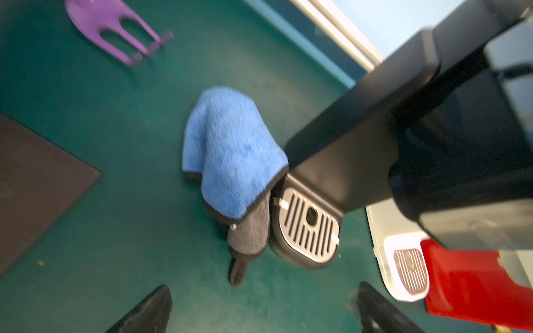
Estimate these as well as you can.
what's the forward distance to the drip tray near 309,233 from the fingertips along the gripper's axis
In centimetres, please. approximately 10.9 centimetres
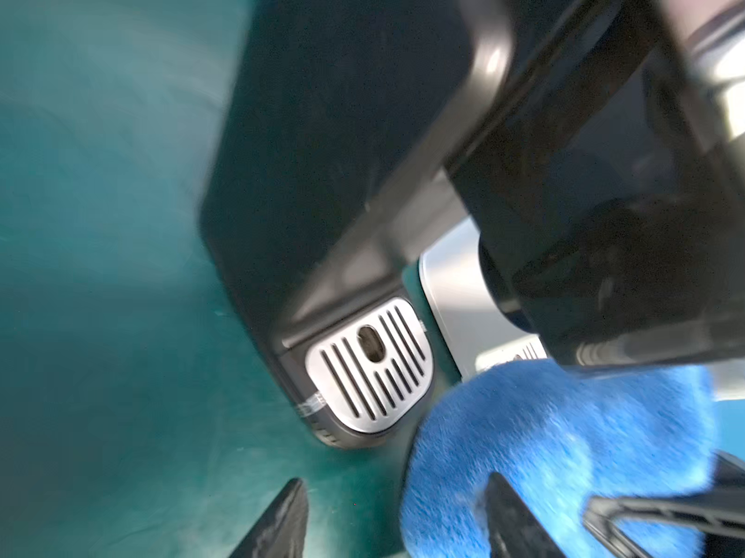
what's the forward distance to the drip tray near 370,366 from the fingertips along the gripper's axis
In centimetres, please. approximately 10.1 centimetres
